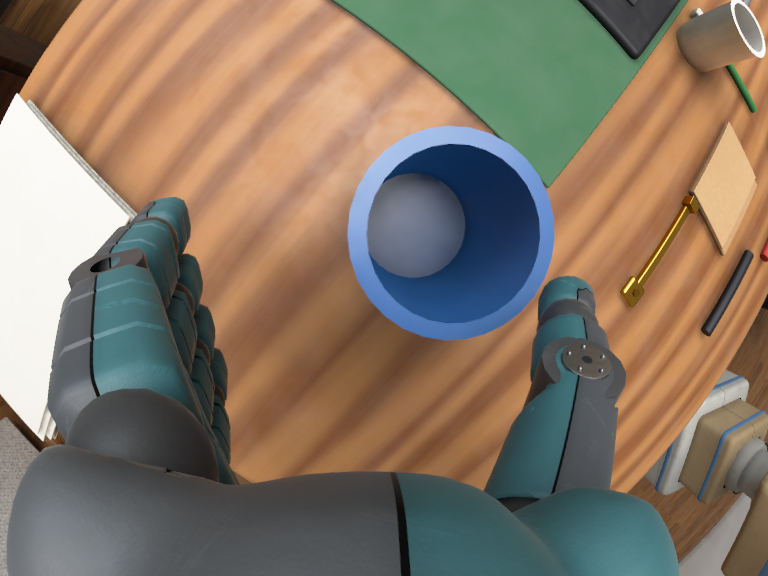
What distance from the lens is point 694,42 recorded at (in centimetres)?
24.3

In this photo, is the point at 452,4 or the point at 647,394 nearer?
the point at 452,4

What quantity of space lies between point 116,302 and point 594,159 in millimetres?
355

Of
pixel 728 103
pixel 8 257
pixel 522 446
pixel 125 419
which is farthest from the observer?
pixel 728 103

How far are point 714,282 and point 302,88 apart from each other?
490mm

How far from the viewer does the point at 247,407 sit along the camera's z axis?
309 mm

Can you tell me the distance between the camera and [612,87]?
27.2 centimetres

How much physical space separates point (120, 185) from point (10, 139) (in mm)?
157

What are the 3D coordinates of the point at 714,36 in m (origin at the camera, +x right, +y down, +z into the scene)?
(0.341, -0.259, 0.213)

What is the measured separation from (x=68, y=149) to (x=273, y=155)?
20.1 centimetres

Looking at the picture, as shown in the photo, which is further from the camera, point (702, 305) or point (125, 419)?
point (702, 305)

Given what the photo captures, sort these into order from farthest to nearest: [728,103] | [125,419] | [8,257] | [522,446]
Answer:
[728,103]
[8,257]
[522,446]
[125,419]

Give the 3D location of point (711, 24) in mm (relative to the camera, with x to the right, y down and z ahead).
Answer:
(338, -272, 209)

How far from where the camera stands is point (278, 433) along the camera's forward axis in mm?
316

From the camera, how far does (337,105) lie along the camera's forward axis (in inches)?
10.48

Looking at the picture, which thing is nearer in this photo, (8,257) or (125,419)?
(125,419)

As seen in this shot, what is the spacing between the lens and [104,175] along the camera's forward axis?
0.258 m

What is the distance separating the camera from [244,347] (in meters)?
0.298

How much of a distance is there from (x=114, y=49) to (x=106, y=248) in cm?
30.1

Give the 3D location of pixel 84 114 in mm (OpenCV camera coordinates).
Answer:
(-278, -161, 243)

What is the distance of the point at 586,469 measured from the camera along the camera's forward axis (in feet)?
0.247

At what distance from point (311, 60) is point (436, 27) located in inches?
4.16

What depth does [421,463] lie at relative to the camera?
33.4 cm
